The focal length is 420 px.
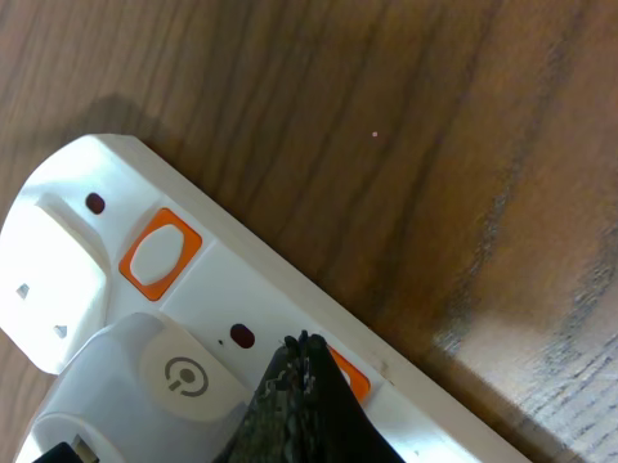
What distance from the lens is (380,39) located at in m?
0.104

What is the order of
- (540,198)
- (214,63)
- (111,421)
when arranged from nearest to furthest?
1. (111,421)
2. (540,198)
3. (214,63)

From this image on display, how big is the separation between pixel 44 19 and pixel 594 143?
0.554 ft

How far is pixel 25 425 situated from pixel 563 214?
222mm

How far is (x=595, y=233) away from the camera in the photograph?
0.096m

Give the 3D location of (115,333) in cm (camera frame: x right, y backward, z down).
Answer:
(-4.0, -8.4, 2.1)

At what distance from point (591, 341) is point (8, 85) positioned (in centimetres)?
20.1

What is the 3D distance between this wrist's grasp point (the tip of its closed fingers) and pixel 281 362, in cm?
0.9

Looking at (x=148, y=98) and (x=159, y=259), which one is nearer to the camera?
(x=159, y=259)

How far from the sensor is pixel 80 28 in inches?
5.25

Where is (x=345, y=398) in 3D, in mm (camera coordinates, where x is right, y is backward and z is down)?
(6, -68, 27)

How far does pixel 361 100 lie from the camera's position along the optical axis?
0.108 metres

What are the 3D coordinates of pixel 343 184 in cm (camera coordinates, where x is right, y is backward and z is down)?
(0.9, -11.3, -1.3)

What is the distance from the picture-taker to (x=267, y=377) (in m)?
0.081

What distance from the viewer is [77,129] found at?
141mm

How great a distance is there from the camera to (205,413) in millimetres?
78

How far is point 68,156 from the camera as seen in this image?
0.113 metres

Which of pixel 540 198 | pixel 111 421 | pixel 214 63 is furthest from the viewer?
pixel 214 63

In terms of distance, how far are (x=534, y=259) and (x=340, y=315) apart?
0.048 meters

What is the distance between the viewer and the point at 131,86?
5.13 inches

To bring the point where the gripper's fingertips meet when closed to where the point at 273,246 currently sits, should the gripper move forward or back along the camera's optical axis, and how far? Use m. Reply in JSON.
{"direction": "forward", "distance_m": 0.028}

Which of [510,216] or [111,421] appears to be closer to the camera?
[111,421]

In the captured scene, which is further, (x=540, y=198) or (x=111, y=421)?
(x=540, y=198)

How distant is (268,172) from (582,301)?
84mm

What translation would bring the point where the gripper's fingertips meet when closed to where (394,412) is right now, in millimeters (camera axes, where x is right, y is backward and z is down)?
(26, -3, 7)

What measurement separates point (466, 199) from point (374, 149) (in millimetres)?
26

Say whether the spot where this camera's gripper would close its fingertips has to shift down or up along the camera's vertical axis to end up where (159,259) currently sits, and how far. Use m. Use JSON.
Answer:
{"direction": "up", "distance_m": 0.027}
